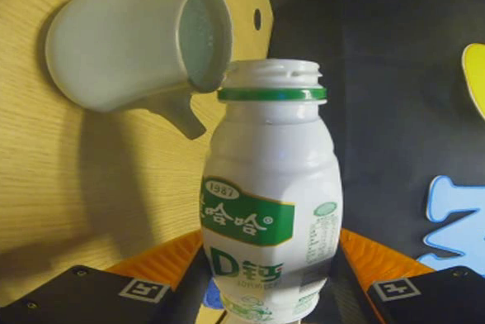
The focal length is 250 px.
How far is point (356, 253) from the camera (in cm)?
10.3
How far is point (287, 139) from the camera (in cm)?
8.3
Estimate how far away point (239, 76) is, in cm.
8.4
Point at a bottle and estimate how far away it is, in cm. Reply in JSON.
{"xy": [272, 204], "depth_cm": 8.2}
